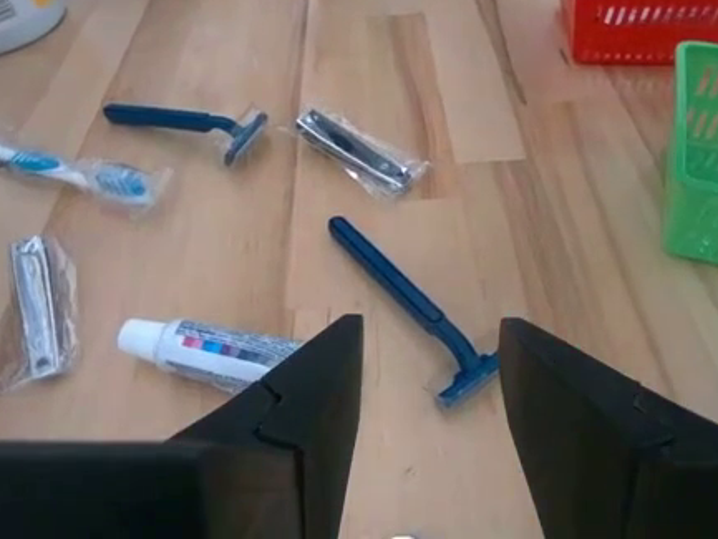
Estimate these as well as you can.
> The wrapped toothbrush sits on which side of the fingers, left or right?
Left.
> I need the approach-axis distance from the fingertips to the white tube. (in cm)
9.3 centimetres.
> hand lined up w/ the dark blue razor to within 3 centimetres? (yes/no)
No.
